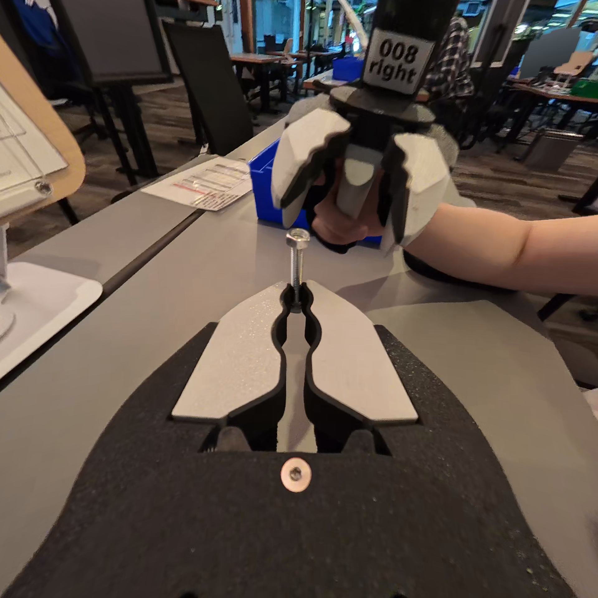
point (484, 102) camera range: 1887 millimetres
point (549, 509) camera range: 203 millimetres
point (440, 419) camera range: 64 millimetres
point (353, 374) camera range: 76 millimetres
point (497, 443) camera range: 236 millimetres
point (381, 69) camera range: 174 millimetres
